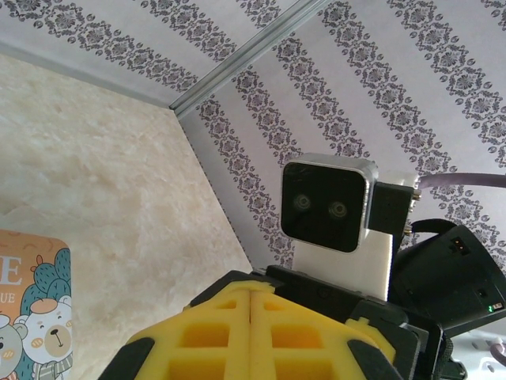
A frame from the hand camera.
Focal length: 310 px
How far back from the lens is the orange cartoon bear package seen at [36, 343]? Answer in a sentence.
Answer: The estimated depth of the orange cartoon bear package seen at [36, 343] from the camera is 9.7 inches.
